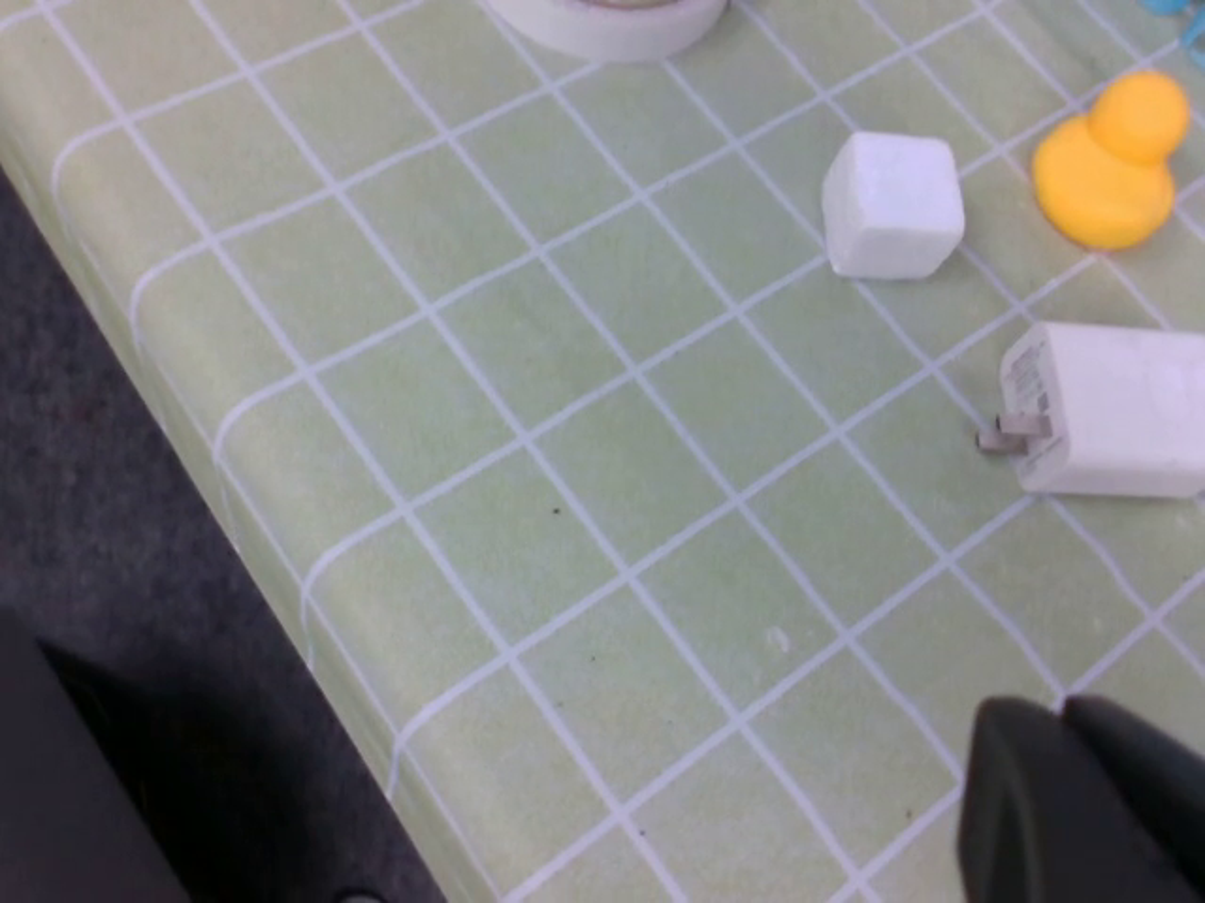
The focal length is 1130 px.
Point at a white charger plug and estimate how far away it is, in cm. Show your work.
Location: (1111, 409)
Endpoints: (1090, 493), (1096, 326)
Span in the image = sqrt((1096 - 1090)^2 + (493 - 326)^2) = 167 px
Real span: about 4.8 cm
Distance = focal length * real span / span in the image = 1130 * 4.8 / 167 = 32.5 cm
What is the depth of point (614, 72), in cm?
37.4
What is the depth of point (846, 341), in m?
0.35
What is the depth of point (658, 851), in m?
0.28
